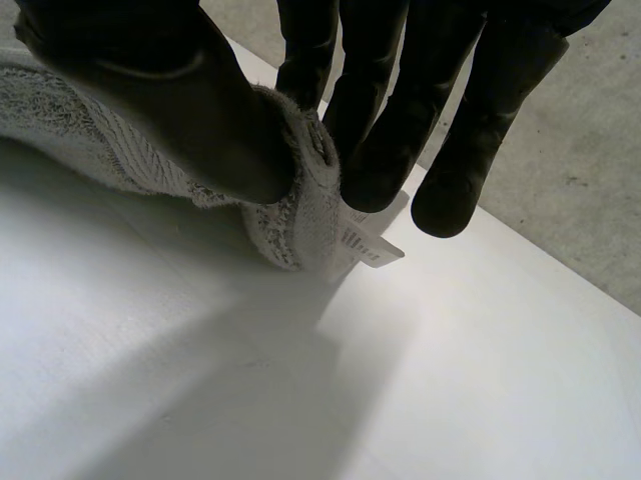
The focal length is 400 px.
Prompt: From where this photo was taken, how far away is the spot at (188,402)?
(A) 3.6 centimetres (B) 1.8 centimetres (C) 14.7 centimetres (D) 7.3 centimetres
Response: C

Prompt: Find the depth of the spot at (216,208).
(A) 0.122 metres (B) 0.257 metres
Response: B

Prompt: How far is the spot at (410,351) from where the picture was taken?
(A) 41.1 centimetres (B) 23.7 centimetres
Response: B

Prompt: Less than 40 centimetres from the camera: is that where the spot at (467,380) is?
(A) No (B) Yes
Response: B

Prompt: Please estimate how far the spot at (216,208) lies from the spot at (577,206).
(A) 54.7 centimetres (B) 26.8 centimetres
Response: A

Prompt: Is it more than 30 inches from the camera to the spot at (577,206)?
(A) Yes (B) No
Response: B

